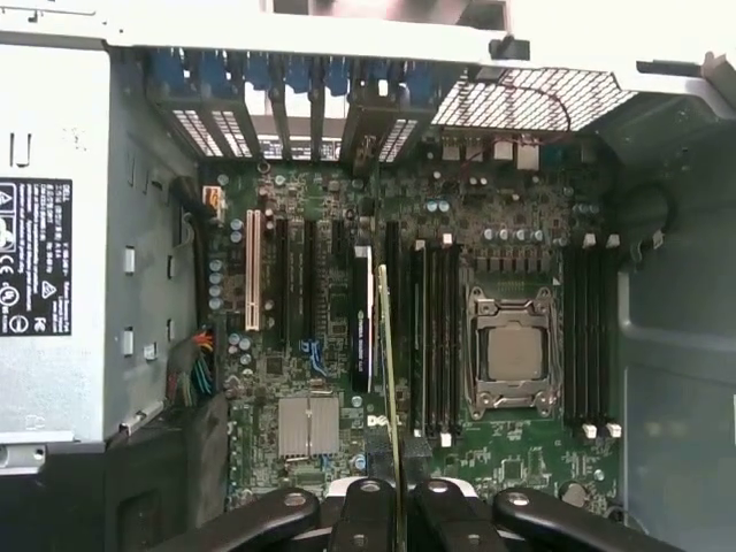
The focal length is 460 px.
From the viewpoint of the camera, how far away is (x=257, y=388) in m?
0.335

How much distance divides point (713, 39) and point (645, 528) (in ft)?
1.102

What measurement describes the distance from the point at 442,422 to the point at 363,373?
0.107 metres

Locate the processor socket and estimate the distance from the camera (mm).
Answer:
(512,351), 352 mm

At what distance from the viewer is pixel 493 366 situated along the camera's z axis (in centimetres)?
35.0

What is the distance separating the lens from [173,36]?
188mm

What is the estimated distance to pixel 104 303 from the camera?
189mm

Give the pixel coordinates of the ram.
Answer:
(388, 358)

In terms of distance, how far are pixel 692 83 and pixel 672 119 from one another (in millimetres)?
35

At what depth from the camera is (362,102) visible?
0.239 meters

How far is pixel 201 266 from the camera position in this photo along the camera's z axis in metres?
0.327

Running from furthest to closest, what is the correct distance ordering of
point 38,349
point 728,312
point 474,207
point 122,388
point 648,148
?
point 474,207, point 648,148, point 728,312, point 122,388, point 38,349

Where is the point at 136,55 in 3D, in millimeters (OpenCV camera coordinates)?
(-108, -107, 212)

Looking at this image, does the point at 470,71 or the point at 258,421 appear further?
the point at 258,421

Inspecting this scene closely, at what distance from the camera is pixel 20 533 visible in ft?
0.589

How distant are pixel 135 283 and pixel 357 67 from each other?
152 mm

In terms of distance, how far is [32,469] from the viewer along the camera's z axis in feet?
0.596

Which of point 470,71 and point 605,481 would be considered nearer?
point 470,71

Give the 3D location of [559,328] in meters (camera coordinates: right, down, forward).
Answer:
(0.156, 0.037, 0.365)
